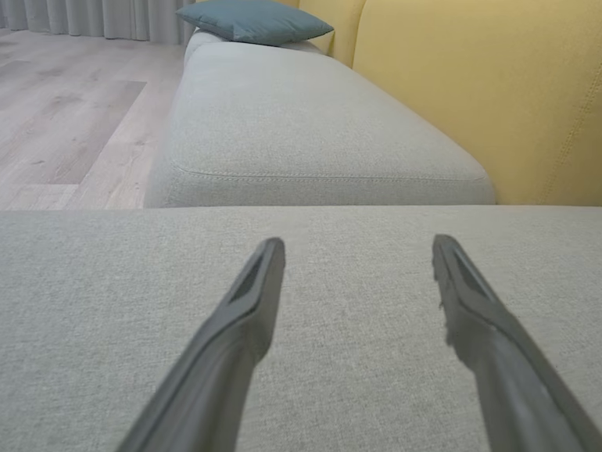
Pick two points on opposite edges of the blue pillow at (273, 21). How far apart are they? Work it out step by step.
Real span ≈ 59.2 cm
Endpoints: (184, 20), (326, 23)
Span in pixels = sqrt((326 - 184)^2 + (23 - 20)^2) = 142 px
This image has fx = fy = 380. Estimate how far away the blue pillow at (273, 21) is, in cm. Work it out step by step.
Distance from the camera = focal length * real span / span in pixels = 380 * 59.2 / 142 = 158.4 cm
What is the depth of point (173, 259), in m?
0.278
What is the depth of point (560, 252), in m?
0.367
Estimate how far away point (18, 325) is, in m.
0.207
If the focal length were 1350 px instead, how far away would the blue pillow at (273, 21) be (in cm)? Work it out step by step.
Distance from the camera = focal length * real span / span in pixels = 1350 * 59.2 / 142 = 562.8 cm
